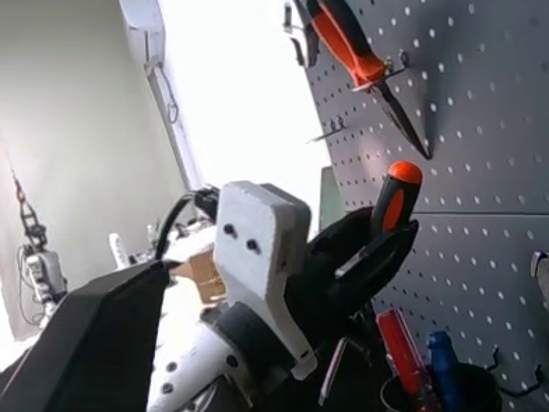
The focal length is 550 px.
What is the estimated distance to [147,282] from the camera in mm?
90

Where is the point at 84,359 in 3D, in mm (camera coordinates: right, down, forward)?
(-24, 20, 70)

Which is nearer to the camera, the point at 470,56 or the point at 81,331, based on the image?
the point at 81,331

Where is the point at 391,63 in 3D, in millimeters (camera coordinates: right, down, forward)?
(94, -113, 440)

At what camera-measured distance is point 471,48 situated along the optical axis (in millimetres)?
339

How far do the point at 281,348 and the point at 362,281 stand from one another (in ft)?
0.191

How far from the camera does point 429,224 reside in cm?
47.1

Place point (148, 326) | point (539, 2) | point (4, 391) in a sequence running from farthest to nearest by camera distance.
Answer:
1. point (539, 2)
2. point (148, 326)
3. point (4, 391)

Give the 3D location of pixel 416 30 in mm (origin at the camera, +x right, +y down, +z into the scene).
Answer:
(102, -126, 395)

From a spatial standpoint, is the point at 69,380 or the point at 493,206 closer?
the point at 69,380

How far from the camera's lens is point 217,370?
0.878 ft

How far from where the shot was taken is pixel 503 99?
1.069 ft

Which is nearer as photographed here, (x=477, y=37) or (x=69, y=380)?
(x=69, y=380)

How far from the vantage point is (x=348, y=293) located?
29.2 centimetres

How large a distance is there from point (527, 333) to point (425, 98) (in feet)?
0.611

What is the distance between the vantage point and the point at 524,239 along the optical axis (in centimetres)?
35.0

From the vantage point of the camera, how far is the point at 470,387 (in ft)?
1.185

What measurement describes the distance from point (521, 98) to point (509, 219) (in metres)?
0.088

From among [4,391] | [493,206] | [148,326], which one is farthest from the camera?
[493,206]

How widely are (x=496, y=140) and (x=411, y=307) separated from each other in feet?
0.853

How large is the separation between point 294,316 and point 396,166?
107mm

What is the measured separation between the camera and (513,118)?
323mm
